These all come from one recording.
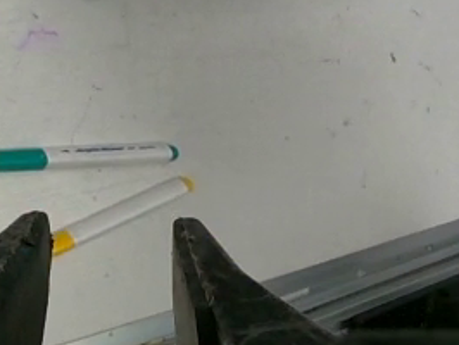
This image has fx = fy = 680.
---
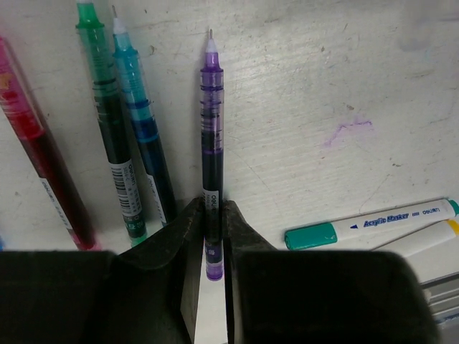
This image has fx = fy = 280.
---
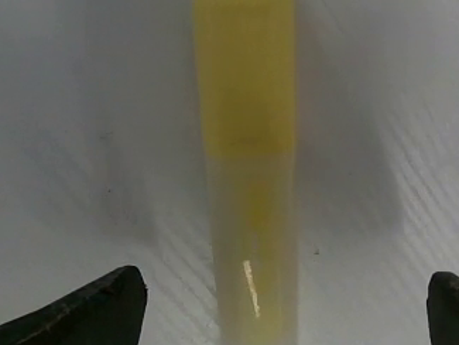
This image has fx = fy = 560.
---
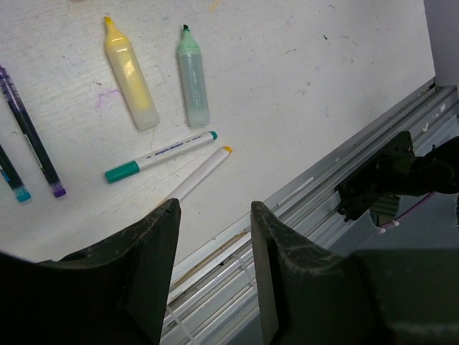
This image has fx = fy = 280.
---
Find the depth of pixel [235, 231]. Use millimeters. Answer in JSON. {"value_mm": 349}
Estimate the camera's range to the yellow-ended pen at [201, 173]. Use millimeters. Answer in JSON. {"value_mm": 310}
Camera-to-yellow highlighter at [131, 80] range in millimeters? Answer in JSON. {"value_mm": 258}
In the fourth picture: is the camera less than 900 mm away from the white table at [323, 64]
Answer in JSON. {"value": true}
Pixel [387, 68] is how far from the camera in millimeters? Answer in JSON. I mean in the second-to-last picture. {"value_mm": 147}
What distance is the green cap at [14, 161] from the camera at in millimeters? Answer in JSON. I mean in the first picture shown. {"value_mm": 371}
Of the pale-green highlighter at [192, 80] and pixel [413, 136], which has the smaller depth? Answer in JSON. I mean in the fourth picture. {"value": "pale-green highlighter at [192, 80]"}
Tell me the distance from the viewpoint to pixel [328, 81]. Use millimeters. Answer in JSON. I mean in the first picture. {"value_mm": 529}
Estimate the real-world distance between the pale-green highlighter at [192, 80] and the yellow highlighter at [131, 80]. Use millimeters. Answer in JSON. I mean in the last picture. {"value_mm": 62}
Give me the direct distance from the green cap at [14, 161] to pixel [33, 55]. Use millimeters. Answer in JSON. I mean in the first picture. {"value_mm": 62}
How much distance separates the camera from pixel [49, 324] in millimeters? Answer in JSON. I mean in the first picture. {"value_mm": 406}
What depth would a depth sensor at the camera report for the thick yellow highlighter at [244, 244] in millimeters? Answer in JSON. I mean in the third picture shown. {"value_mm": 160}
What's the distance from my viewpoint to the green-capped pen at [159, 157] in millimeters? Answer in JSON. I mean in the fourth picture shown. {"value_mm": 282}
